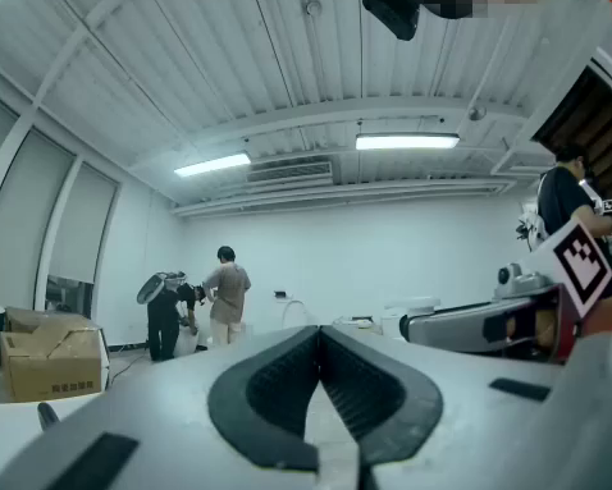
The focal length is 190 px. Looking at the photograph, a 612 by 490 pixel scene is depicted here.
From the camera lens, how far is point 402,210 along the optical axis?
9.798 feet

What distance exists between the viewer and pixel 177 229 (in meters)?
3.572

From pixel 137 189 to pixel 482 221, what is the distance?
605.4 centimetres

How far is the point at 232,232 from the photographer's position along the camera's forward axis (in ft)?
11.440

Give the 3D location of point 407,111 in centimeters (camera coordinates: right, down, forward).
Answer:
(103.7, -134.9, 155.0)

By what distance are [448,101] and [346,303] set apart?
2937 millimetres

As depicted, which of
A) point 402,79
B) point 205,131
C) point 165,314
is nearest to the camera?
point 402,79

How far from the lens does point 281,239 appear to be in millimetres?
3267

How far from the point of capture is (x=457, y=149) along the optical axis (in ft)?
6.782

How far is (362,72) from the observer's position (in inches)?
53.24

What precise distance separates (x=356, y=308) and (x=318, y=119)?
257.6 cm

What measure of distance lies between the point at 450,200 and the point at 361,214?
1646mm

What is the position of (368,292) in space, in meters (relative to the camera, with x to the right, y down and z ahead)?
(0.934, 0.730, 2.820)

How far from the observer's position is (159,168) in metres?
2.634

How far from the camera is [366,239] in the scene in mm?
2999

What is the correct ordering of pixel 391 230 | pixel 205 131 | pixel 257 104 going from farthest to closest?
pixel 391 230, pixel 205 131, pixel 257 104

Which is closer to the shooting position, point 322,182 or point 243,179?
point 322,182

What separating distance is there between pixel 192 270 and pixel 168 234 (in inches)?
33.83

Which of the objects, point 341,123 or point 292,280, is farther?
point 292,280

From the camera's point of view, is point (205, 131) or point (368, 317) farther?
point (368, 317)

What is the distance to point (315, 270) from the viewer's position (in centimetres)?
304.1

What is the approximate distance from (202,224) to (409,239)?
3.852 meters

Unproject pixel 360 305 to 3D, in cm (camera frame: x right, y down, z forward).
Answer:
(81.0, 91.6, 279.7)
